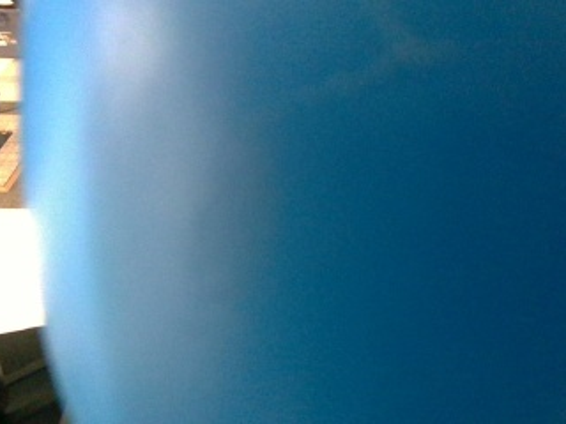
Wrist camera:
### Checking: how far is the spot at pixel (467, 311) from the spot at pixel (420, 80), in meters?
0.027 meters.

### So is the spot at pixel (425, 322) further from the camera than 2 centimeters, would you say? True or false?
True.

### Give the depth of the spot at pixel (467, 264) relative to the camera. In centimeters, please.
4.4 centimeters.

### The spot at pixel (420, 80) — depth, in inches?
1.7 inches.

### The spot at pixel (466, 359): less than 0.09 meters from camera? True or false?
True.

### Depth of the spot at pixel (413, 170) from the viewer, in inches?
1.7 inches.

